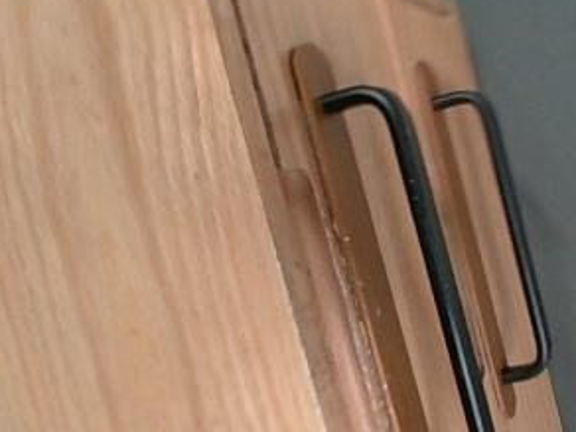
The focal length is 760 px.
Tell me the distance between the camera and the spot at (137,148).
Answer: 24.5 centimetres
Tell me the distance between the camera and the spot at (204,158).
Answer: 23.4 centimetres
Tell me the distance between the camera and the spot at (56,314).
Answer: 26.9 centimetres
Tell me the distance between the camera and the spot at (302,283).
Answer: 23.3 centimetres
